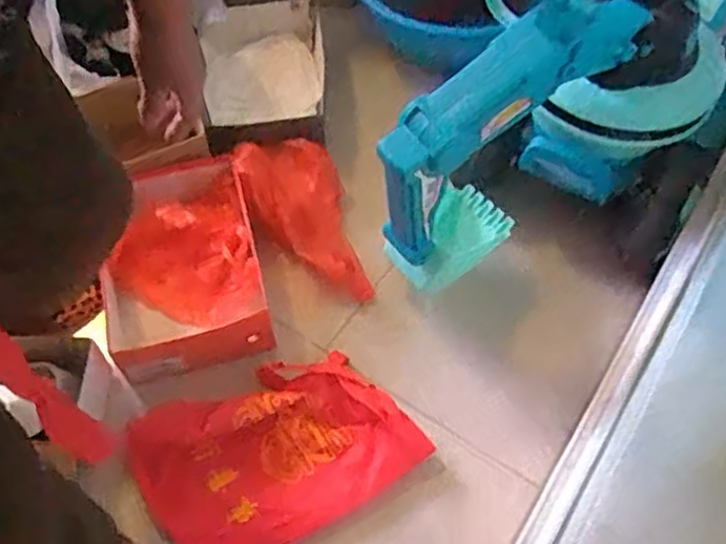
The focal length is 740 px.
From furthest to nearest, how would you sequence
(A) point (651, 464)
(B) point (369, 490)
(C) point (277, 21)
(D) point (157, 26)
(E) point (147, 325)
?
(C) point (277, 21)
(A) point (651, 464)
(E) point (147, 325)
(B) point (369, 490)
(D) point (157, 26)

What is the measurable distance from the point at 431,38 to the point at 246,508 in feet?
2.622

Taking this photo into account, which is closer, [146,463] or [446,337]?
[146,463]

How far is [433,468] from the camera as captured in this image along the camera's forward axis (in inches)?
39.33

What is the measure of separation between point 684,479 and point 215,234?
79.0 centimetres

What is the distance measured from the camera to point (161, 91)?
0.622 m

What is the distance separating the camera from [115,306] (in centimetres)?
108.1

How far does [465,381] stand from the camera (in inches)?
41.51

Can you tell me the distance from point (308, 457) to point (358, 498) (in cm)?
8.4

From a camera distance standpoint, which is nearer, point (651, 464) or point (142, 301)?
point (142, 301)

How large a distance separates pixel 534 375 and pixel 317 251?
35.1 centimetres

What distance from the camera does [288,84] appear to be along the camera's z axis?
132.2 centimetres

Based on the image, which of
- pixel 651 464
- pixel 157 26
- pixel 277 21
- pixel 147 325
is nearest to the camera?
pixel 157 26

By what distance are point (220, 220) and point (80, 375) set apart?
30.1 centimetres

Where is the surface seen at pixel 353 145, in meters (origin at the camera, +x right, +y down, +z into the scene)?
(-0.019, -0.236, 1.385)

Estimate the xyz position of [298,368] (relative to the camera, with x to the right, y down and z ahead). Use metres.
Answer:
(-0.088, 0.132, 1.006)

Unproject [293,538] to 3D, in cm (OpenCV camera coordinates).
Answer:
(-8.8, 33.6, 92.4)

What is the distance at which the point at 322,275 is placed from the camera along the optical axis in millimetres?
1093

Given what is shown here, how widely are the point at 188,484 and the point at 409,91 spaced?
0.796 m

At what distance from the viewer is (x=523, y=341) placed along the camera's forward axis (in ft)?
3.540

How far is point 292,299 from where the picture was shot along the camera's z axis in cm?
111.0

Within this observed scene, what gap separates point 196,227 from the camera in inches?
42.79
